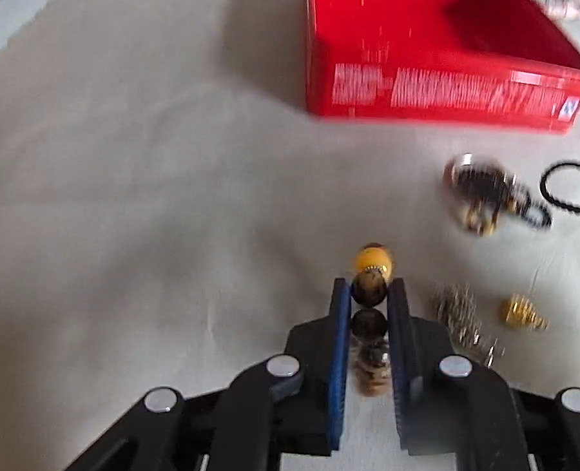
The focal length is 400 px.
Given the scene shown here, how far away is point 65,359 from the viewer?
18.9 centimetres

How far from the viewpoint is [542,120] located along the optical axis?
27.9cm

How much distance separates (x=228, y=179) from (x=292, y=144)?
53 millimetres

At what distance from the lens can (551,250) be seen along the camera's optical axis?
223 mm

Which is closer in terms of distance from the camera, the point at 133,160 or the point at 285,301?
the point at 285,301

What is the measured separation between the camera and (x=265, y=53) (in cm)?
33.5

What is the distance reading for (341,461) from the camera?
165mm

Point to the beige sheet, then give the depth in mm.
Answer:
[109,192], 248 mm

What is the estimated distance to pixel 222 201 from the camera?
24.6 centimetres

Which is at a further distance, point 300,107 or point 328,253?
point 300,107

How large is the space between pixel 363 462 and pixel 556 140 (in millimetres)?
301

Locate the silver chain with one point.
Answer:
(457, 305)

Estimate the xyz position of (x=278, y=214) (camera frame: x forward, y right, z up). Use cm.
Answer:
(24.0, -0.7, 1.3)

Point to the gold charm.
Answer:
(521, 312)

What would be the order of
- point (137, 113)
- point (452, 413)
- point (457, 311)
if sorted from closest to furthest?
point (452, 413) → point (457, 311) → point (137, 113)

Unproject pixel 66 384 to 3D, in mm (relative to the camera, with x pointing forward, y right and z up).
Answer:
(182, -126, -82)

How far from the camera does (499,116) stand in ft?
0.91

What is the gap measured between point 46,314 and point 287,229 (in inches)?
6.26

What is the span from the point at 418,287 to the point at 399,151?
0.11 meters

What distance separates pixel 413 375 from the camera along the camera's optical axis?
7.1 cm
